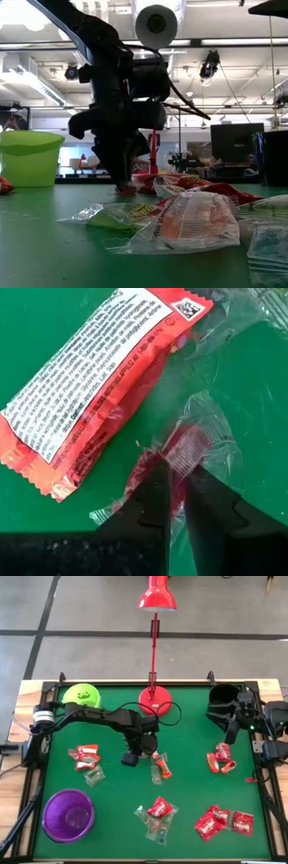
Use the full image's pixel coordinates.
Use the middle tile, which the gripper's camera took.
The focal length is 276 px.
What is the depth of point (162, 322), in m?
0.082
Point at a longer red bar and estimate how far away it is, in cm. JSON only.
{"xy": [87, 381], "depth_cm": 8.6}
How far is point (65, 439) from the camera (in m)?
0.093
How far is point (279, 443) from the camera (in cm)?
11.7
